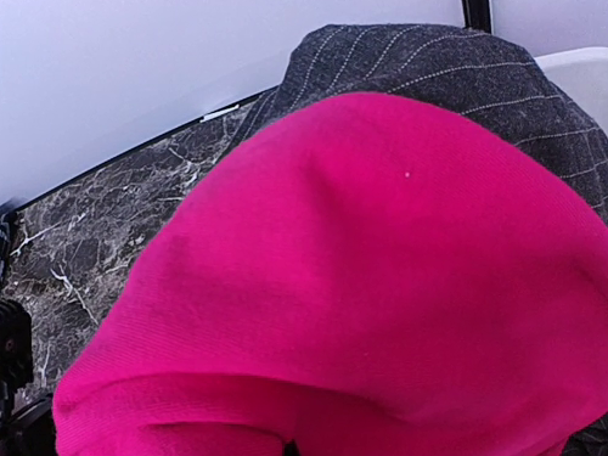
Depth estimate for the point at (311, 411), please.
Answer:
9.5 centimeters
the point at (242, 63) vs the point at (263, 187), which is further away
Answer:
the point at (242, 63)
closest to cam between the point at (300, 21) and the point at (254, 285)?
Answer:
the point at (254, 285)
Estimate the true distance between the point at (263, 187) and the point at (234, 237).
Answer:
1.2 centimeters
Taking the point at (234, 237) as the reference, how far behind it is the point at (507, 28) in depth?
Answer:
38.6 centimeters
